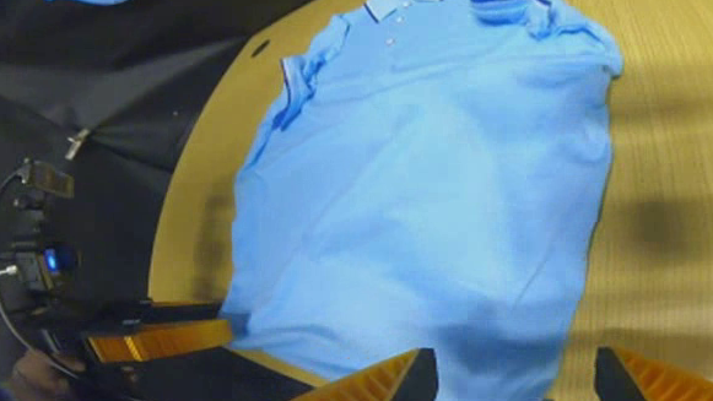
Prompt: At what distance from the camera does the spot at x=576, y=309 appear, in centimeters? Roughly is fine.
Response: I'd estimate 18 centimeters.

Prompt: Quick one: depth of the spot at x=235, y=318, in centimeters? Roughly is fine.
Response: Around 39 centimeters.

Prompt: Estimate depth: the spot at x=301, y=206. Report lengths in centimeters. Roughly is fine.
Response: About 38 centimeters.

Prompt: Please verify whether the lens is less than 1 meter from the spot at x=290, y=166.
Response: Yes

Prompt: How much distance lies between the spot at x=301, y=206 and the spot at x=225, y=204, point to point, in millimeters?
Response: About 234 millimeters.

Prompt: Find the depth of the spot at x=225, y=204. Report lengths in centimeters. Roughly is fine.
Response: I'd say 56 centimeters.

